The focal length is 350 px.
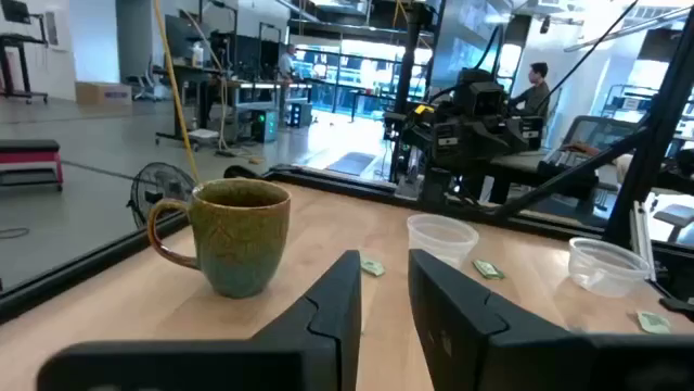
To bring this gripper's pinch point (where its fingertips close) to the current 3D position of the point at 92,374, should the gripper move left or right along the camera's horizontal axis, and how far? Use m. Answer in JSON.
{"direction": "left", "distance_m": 0.037}

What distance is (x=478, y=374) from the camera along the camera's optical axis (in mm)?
61

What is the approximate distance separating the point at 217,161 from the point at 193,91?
6.325 ft

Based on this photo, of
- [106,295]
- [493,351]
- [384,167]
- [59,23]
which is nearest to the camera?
[493,351]

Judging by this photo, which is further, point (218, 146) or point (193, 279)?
point (218, 146)

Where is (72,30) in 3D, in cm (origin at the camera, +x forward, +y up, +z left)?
(547.9, 265.1, 438.0)

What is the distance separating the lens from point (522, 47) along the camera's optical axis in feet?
16.41

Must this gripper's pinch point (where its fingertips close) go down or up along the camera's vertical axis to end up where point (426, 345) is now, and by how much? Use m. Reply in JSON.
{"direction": "down", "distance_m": 0.018}

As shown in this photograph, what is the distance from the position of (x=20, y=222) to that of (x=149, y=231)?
104.95 inches

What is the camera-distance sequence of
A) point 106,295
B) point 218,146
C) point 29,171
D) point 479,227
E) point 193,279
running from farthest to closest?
point 218,146, point 29,171, point 479,227, point 193,279, point 106,295

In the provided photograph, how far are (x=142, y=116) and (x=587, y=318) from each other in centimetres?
659.0

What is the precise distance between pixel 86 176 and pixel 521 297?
3792 mm

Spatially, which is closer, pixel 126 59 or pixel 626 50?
pixel 626 50

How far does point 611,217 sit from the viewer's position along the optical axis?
664mm

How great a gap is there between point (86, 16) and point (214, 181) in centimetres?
717.4

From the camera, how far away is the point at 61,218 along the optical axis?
7.733ft

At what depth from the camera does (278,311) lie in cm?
38.3

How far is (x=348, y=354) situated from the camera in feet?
0.23

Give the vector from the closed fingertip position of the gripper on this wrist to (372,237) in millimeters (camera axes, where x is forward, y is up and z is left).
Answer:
(497, -46, -29)

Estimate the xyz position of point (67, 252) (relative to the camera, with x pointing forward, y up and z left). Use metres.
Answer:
(1.981, -0.302, 1.609)

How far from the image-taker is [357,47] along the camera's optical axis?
522.4 cm

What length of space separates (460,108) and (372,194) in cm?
26.7

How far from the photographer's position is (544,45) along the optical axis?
4909 millimetres

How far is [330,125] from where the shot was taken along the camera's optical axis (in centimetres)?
568.7

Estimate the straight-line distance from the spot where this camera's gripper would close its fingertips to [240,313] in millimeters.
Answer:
308

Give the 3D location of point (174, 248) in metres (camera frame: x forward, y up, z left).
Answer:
(0.483, -0.067, 0.243)
